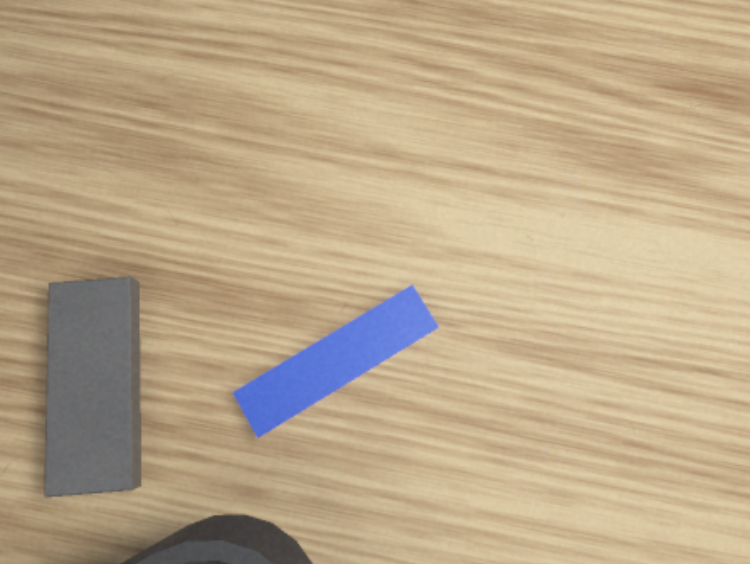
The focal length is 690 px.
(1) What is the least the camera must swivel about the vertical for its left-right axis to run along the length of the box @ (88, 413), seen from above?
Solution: 85°
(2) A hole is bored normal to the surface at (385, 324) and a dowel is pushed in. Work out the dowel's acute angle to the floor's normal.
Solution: 0°
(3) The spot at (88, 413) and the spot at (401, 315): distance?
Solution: 0.131 meters
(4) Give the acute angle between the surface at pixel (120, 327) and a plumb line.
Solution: 88°
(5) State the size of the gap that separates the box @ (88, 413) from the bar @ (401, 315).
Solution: 0.039 meters
